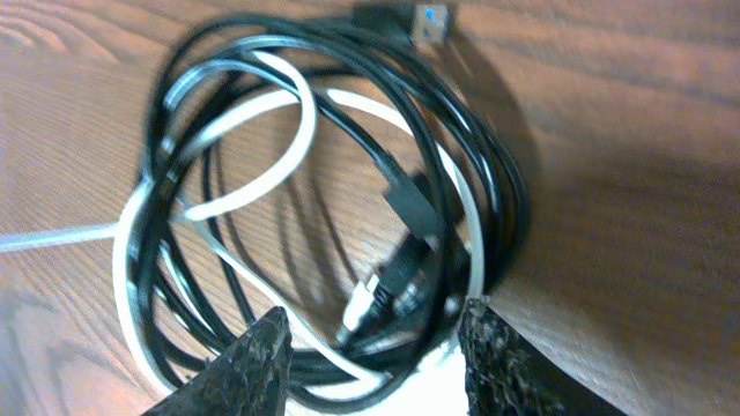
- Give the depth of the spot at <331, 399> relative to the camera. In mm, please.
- 148 millimeters.
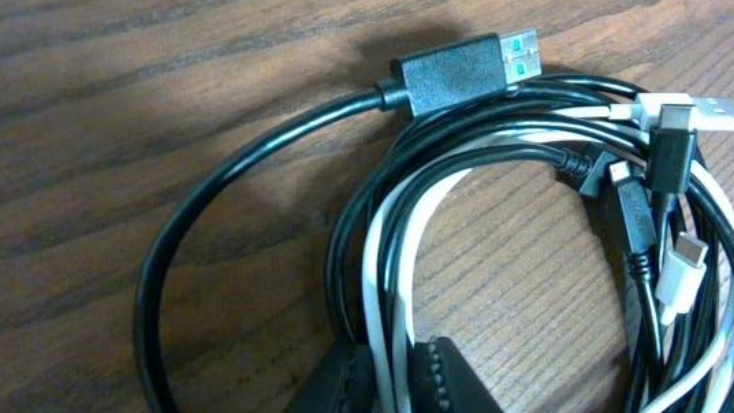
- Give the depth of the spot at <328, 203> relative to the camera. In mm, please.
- 113 millimeters.
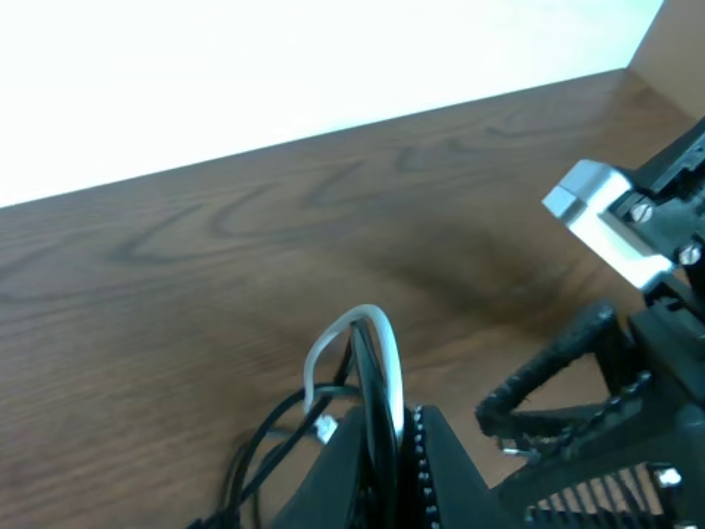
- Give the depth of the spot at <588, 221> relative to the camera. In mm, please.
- 145 millimeters.
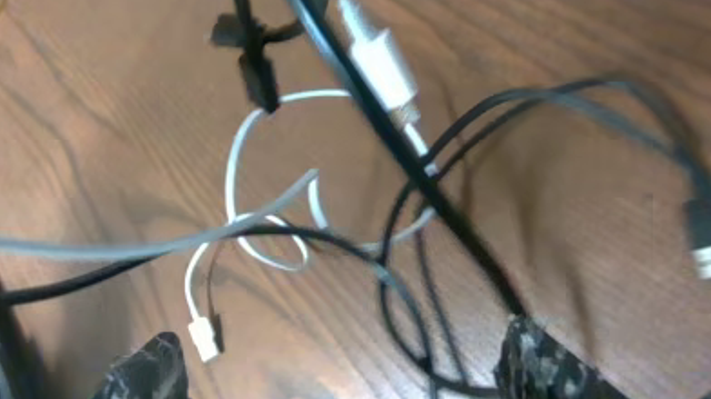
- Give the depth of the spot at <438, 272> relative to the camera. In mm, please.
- 315 millimeters.
